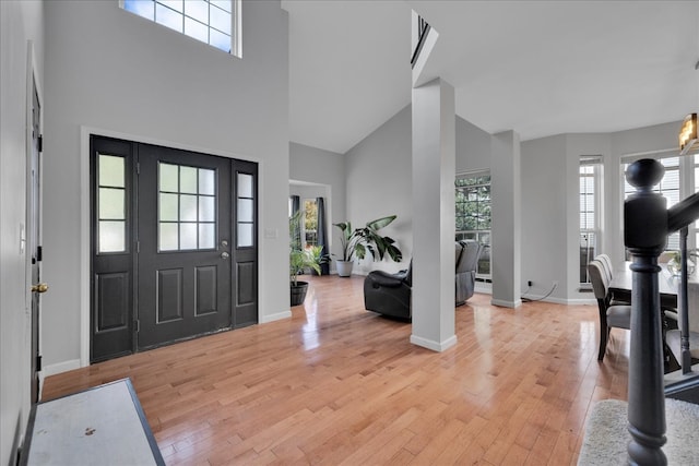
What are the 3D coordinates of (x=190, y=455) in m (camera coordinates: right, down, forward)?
(-0.84, 1.18, 1.69)

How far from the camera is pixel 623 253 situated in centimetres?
480

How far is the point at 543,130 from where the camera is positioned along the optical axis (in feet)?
16.0

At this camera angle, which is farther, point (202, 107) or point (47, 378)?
point (202, 107)

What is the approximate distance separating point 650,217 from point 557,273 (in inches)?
202

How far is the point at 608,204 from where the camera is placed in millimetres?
4914

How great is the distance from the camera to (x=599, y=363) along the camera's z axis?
2820mm

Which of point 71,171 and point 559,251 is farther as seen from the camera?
point 559,251

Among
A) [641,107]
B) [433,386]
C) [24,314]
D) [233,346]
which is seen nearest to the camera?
[24,314]

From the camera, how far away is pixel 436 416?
6.66 feet

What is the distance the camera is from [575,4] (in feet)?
7.02

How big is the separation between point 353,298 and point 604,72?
14.5 ft

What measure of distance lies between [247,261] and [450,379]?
2665 mm

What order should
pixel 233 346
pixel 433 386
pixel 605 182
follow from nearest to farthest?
pixel 433 386
pixel 233 346
pixel 605 182

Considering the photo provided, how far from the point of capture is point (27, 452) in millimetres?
1429

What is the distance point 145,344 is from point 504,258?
4.80 m

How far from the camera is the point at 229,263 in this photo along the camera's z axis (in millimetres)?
3824

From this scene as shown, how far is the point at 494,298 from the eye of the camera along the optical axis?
506 cm

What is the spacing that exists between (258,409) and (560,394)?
213cm

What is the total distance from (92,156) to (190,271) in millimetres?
1405

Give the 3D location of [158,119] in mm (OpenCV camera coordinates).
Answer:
(-1959, -1168, 3281)

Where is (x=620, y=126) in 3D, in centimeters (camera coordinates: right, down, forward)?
(391, -154, 460)

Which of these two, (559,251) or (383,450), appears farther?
(559,251)
